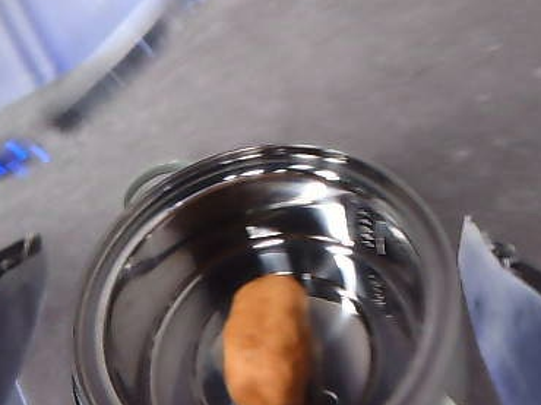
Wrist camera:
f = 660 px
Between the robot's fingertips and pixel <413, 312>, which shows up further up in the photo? the robot's fingertips
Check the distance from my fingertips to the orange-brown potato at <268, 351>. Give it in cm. 29.2
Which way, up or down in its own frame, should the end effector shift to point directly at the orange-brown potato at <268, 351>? down
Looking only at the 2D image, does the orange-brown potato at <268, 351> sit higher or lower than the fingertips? lower
